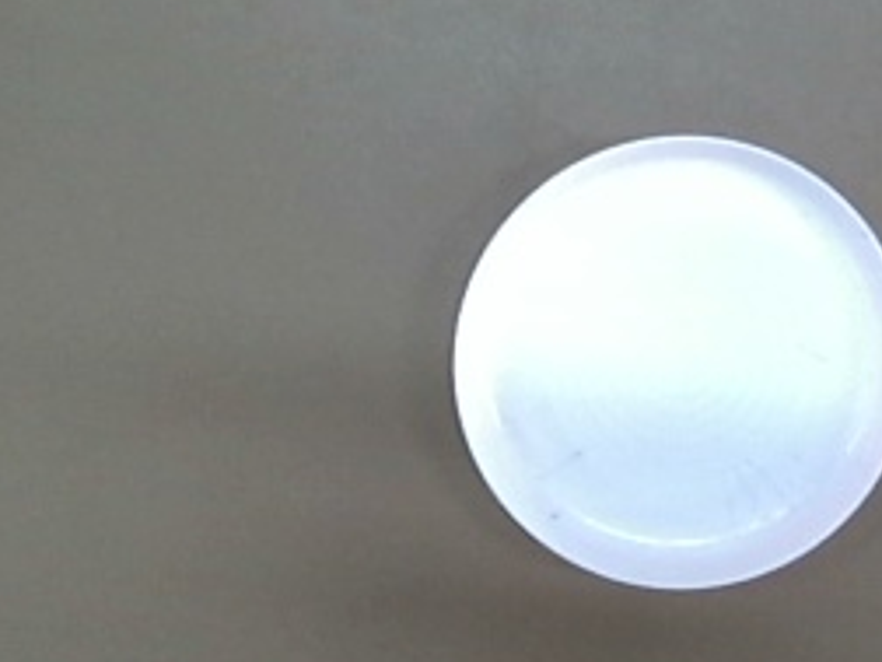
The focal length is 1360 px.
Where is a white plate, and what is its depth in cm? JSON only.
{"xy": [684, 369], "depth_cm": 55.5}
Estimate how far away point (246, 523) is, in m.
0.57
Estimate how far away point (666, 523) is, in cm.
56.7
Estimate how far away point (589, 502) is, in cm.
56.5
